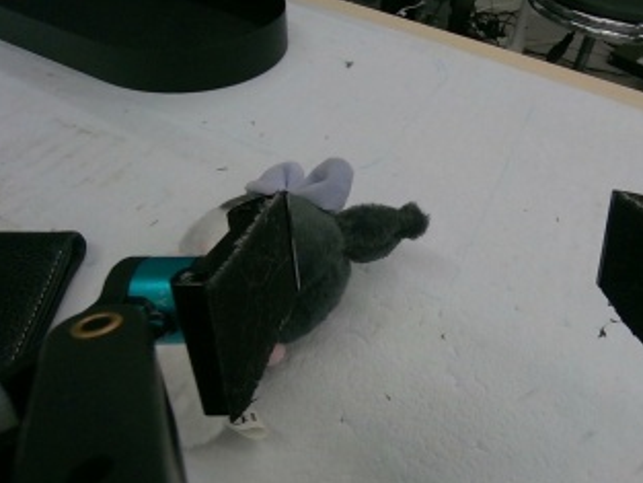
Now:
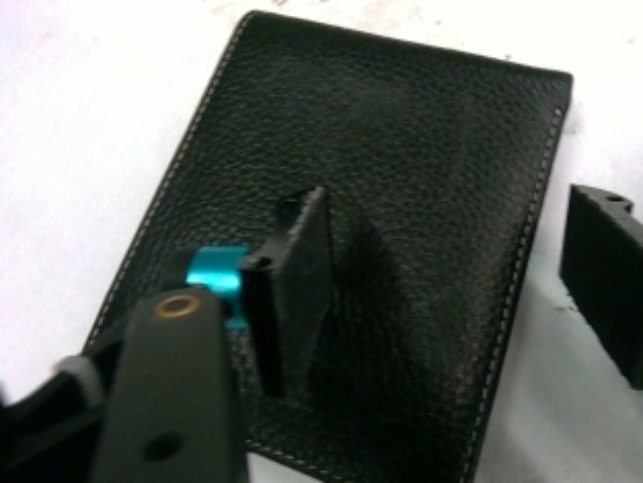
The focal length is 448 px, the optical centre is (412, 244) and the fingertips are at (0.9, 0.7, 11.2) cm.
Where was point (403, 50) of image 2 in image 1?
out of view
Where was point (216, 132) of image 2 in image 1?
out of view
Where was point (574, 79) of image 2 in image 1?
[82, 233]
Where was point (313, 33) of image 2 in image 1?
out of view
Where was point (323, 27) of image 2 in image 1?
out of view
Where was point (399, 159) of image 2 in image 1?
out of view
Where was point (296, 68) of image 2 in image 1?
out of view
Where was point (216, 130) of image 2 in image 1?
out of view
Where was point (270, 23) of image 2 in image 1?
out of view
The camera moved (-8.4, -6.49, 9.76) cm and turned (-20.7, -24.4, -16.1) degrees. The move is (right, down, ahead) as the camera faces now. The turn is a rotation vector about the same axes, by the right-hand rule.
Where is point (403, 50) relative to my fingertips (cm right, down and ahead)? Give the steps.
Same point in image 1: out of view, so can't triangulate
Estimated depth ≈ 12.9 cm
Right of the camera = (x − centre x) × depth ÷ focal length = (403 − 412) × 12.9 ÷ 448 = -0.3 cm
Down from the camera = (y − centre y) × depth ÷ focal length = (50 − 244) × 12.9 ÷ 448 = -5.6 cm
From the fingertips = (right, down, depth) − fingertips = (-0.3, -5.6, 12.9) − (0.9, 0.7, 11.2) = (-1.2, -6.3, 1.7) cm
Between the fingers? no
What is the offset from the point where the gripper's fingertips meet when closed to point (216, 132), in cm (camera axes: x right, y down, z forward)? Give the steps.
Same point in image 1: out of view, so can't triangulate
Estimated depth ≈ 12.8 cm
Right of the camera = (x − centre x) × depth ÷ focal length = (216 − 412) × 12.8 ÷ 448 = -5.6 cm
Down from the camera = (y − centre y) × depth ÷ focal length = (132 − 244) × 12.8 ÷ 448 = -3.2 cm
From the fingertips = (right, down, depth) − fingertips = (-5.6, -3.2, 12.8) − (0.9, 0.7, 11.2) = (-6.5, -3.9, 1.6) cm
Between the fingers? no
